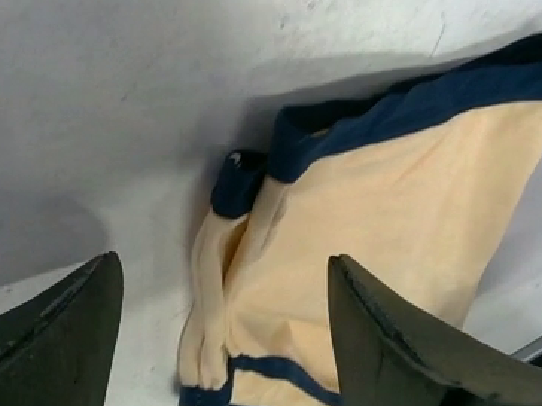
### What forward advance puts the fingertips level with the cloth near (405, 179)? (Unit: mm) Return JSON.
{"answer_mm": 56}

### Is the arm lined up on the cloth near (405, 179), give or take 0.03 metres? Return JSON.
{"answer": false}

